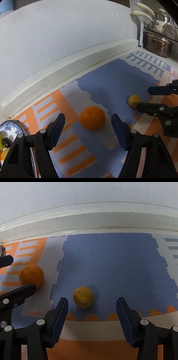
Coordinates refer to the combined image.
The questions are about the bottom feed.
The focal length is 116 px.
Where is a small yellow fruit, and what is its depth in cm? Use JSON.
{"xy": [83, 297], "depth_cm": 13.2}
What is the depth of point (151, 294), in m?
0.147
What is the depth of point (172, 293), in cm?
14.1
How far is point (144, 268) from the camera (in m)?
0.178
